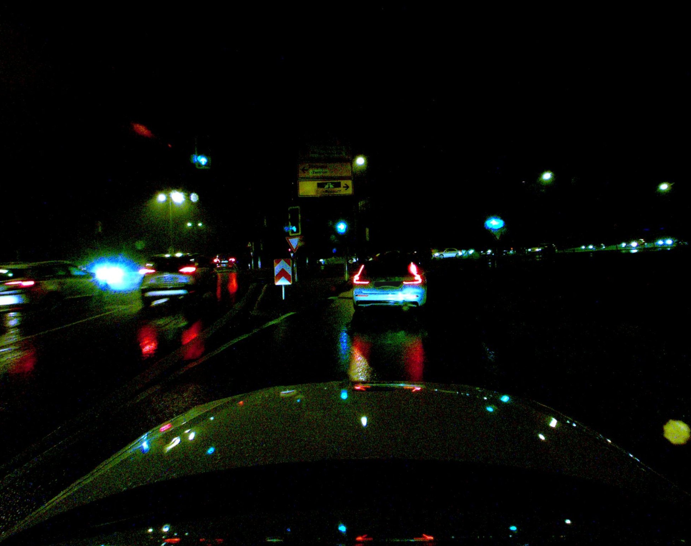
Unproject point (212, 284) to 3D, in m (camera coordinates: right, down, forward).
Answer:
(-4.79, 0.39, 12.78)

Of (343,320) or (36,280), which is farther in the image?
(36,280)

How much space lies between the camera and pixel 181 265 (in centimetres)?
1012

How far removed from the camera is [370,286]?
25.8 feet

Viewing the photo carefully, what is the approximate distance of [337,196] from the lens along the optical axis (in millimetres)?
17795

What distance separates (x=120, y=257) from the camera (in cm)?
1163

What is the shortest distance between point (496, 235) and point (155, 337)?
598 inches

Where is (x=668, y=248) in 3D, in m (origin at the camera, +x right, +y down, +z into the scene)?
(23.40, -1.77, 23.74)

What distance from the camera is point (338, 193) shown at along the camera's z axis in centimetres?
1546

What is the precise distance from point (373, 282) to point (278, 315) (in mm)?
2475

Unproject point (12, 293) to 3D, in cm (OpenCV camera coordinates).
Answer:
(-759, 45, 831)

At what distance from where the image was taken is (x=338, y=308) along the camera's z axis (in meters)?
9.30

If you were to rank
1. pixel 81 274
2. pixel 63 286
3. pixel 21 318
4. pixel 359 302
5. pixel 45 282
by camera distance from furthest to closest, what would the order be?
pixel 81 274
pixel 63 286
pixel 45 282
pixel 21 318
pixel 359 302

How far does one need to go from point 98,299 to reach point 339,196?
10.8m

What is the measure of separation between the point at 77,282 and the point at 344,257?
31.2 meters

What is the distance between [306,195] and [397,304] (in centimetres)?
922

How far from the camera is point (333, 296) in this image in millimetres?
11664

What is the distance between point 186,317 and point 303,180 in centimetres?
792

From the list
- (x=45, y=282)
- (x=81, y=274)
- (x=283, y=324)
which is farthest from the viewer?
(x=81, y=274)

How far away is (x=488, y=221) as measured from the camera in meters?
17.1

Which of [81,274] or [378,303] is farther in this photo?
[81,274]

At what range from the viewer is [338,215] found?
1482 inches

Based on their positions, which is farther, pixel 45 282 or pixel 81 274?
pixel 81 274
